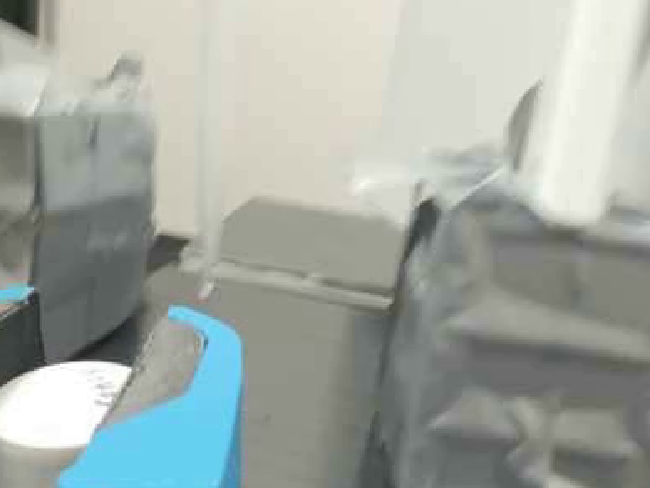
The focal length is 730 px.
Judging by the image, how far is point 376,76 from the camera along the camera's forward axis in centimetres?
95.2

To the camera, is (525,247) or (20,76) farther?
(20,76)

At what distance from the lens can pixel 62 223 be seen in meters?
0.295

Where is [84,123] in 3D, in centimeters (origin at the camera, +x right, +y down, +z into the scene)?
(-9.9, -5.0, 30.1)

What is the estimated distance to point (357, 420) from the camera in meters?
0.318

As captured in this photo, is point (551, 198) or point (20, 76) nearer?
point (551, 198)

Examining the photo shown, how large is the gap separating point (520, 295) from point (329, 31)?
78.0 cm

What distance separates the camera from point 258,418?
306 mm

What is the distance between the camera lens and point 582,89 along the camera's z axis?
224mm

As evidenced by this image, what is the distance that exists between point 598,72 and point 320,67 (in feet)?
2.526

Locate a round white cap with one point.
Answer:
(41,425)

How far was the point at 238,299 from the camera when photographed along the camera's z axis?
0.444 metres

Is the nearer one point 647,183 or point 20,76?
point 20,76

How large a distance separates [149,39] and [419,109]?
2.091ft

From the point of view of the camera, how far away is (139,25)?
1002mm

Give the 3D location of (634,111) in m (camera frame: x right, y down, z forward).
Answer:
(0.128, -0.055, 0.310)

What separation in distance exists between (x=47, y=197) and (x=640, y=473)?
9.32 inches

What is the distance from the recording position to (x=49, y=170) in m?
0.281
